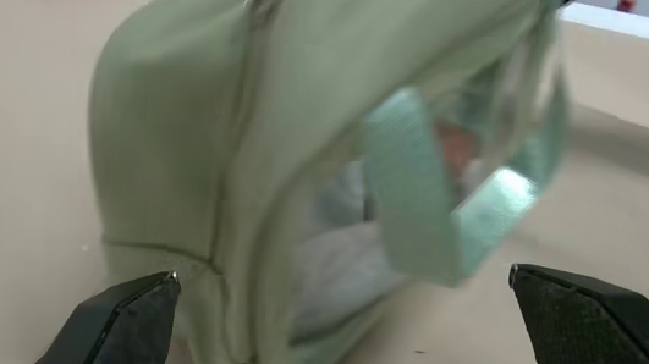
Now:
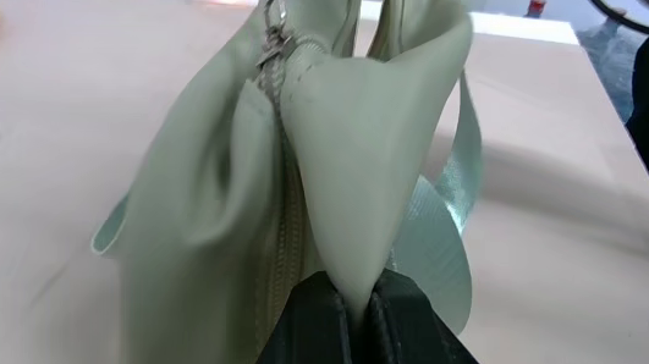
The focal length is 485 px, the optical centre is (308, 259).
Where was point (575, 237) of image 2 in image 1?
out of view
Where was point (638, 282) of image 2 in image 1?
out of view
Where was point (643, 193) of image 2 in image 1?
out of view
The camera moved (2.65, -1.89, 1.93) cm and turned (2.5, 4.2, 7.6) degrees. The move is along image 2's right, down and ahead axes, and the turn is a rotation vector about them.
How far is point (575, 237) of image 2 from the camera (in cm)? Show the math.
Match in image 1: out of view, so can't triangulate
Depth ≈ 33.2 cm
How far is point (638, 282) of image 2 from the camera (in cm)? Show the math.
Match in image 1: out of view, so can't triangulate
Depth ≈ 30.4 cm
